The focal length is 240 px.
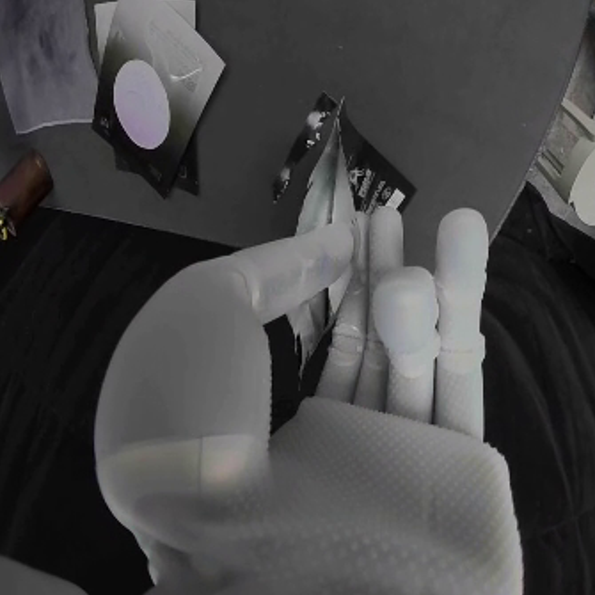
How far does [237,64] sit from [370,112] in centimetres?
12.3

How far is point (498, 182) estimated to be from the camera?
183 mm

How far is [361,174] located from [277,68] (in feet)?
0.37

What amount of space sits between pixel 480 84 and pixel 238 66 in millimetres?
212

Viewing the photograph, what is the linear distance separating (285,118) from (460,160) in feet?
0.56

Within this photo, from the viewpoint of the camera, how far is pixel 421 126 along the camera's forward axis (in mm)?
176

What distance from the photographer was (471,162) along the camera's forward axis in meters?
0.18

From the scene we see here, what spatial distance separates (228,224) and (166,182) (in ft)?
0.30

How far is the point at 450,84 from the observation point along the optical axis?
0.477 ft

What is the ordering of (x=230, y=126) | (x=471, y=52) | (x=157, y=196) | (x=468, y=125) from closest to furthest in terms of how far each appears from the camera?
1. (x=471, y=52)
2. (x=468, y=125)
3. (x=230, y=126)
4. (x=157, y=196)

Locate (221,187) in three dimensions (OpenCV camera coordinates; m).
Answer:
(-0.089, -0.101, 0.259)

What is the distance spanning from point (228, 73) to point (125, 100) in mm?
130

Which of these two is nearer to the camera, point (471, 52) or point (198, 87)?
point (471, 52)

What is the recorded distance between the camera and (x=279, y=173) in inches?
9.39

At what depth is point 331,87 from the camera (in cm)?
17.3

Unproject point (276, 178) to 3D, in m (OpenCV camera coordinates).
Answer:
(-0.023, -0.100, 0.242)

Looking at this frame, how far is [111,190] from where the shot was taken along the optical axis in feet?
0.95

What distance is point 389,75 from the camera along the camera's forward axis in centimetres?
15.6

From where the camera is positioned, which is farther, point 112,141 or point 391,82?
point 112,141

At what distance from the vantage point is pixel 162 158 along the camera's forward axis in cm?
23.6

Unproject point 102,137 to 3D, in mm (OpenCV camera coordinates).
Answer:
(-263, -168, 232)

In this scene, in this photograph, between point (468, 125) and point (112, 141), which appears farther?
point (112, 141)

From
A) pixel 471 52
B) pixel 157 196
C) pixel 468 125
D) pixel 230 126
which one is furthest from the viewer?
pixel 157 196
